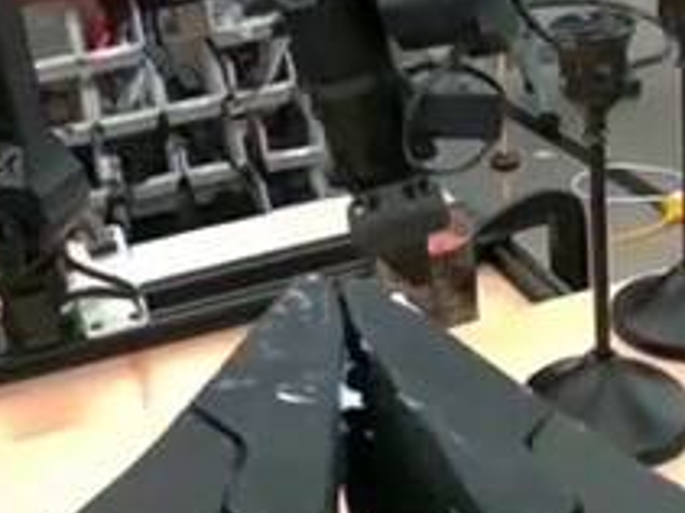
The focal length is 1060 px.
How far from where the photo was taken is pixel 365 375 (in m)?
0.089

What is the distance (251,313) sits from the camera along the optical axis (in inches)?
32.79

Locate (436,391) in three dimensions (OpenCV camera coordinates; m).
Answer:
(0.007, 0.010, 0.081)

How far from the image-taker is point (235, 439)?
0.072 m

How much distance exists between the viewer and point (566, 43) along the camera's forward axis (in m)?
0.378

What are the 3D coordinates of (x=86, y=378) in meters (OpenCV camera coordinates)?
(-0.194, 0.091, 0.792)

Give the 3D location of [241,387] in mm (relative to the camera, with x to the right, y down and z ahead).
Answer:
(-8, 10, 80)

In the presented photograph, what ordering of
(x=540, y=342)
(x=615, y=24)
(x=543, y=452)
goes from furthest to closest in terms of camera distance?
1. (x=540, y=342)
2. (x=615, y=24)
3. (x=543, y=452)

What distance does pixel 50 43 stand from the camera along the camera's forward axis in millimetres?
2379

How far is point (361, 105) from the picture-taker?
626 mm

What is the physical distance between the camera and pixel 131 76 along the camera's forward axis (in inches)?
96.31

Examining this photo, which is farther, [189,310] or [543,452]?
[189,310]

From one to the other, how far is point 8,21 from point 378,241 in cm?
29.2

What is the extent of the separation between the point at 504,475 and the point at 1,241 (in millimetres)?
718

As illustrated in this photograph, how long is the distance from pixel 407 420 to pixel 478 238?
79.6 cm

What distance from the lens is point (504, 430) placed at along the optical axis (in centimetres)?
7.5

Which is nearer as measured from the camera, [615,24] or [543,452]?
[543,452]

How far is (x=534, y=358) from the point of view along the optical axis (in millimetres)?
500

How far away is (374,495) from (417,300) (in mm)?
652

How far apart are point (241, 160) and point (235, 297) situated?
5.780 feet

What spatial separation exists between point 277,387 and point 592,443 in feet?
0.074

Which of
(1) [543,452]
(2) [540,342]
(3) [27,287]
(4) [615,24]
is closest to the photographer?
(1) [543,452]
